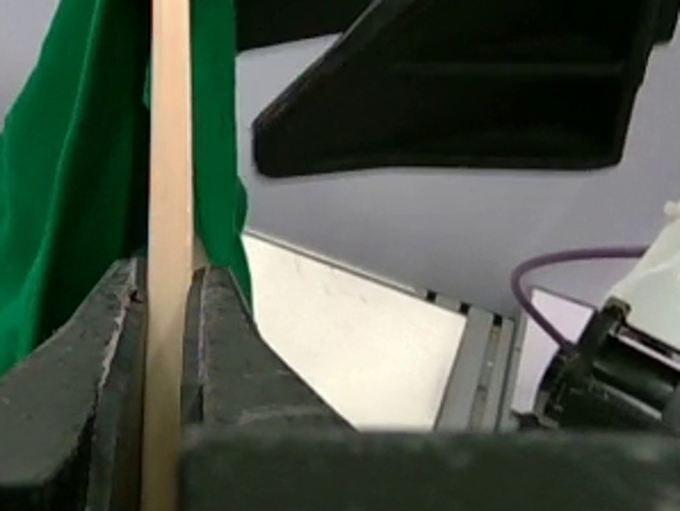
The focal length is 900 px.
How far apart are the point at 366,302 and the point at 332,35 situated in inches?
20.06

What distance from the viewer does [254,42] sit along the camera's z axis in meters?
0.25

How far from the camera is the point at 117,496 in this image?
0.09 meters

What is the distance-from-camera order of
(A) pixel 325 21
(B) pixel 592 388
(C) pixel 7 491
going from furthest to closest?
(B) pixel 592 388
(A) pixel 325 21
(C) pixel 7 491

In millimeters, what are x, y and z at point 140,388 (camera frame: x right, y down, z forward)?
(-25, 17, 112)

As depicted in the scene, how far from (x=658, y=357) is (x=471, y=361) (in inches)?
9.50

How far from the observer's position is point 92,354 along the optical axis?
100mm

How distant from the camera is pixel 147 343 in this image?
0.12 meters

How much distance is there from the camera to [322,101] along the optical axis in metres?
0.19

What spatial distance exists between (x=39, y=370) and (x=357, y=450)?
68 mm

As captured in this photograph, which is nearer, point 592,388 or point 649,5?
point 649,5

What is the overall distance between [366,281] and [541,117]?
1.899ft

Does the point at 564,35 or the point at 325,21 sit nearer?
the point at 564,35

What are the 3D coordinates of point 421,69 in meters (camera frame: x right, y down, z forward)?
(0.017, -0.039, 0.190)

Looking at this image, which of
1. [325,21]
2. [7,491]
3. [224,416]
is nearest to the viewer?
[7,491]

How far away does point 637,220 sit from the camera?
0.79 m

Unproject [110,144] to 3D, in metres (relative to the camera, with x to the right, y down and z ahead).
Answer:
(-0.049, -0.024, 0.186)

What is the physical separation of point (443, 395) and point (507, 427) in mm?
48

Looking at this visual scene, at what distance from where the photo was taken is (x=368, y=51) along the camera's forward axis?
18.3 centimetres

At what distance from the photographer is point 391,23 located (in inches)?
7.13

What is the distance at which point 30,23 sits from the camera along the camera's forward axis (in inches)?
33.12

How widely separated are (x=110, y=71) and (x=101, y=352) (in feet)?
0.32
